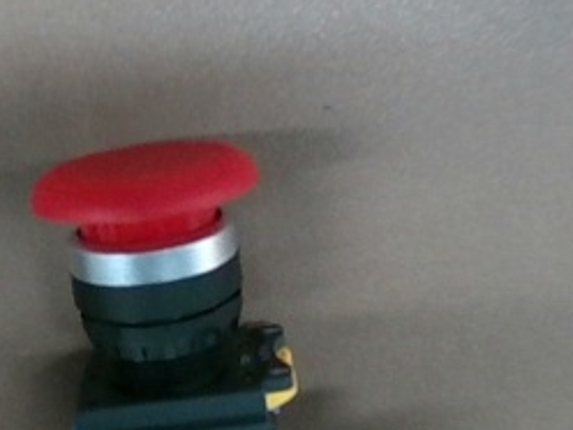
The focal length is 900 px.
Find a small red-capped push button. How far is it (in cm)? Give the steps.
Position in the image: (144, 195)
Endpoints: (38, 215), (256, 179)
Size in the image = sqrt((256 - 38)**2 + (215 - 179)**2) = 221 px
True size ~ 3.8 cm
Depth = focal length * true size / size in the image = 900 * 3.8 / 221 = 15.5 cm
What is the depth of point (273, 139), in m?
0.17
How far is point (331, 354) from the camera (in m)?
0.18
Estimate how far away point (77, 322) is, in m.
0.18
